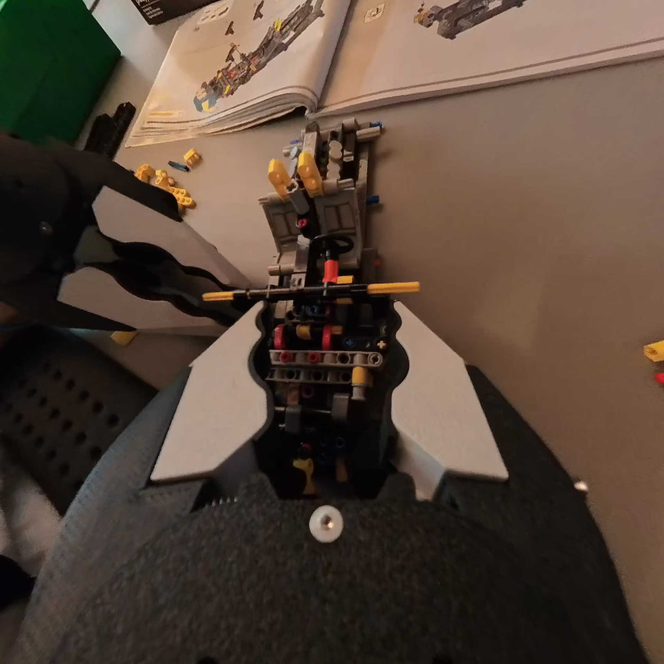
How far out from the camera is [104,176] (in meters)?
0.15

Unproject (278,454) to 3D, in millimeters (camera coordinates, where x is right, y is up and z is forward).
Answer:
(-26, -61, 138)

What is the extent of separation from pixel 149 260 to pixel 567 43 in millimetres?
289

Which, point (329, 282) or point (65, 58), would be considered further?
point (65, 58)

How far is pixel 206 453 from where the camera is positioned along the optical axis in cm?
6.5

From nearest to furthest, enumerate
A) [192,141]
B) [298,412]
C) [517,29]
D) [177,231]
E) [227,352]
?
[227,352]
[298,412]
[177,231]
[517,29]
[192,141]

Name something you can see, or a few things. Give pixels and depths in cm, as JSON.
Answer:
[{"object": "green box", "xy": [43, 64], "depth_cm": 34.4}, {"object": "open instruction booklet", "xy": [287, 54], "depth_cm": 24.2}]

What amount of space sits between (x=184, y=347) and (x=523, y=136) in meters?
0.27

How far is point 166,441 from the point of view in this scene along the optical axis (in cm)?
6.8

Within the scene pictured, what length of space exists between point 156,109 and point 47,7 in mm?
181

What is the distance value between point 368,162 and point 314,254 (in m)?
0.10

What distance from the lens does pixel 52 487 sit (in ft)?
0.65

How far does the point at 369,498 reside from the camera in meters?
0.14

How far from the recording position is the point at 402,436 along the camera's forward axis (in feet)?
0.23

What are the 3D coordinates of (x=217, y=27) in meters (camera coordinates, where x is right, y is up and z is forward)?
(-0.135, 0.358, 0.328)

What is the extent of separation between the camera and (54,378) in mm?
232

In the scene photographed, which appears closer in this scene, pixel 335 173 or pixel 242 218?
pixel 335 173

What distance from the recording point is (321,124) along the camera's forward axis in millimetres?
229
